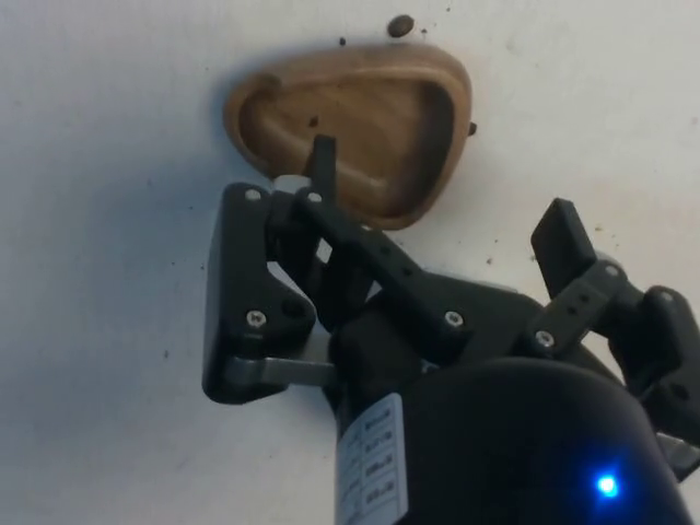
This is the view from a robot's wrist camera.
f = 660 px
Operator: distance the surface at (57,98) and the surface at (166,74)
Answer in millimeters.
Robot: Approximately 43 millimeters
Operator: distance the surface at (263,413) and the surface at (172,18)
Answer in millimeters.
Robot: Approximately 215 millimeters
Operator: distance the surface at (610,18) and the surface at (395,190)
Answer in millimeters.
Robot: Approximately 110 millimeters
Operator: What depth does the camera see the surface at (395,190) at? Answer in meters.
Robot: Approximately 0.296 meters
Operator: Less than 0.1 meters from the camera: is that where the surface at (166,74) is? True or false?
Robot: False
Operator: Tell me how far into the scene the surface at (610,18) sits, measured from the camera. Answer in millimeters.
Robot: Approximately 270 millimeters
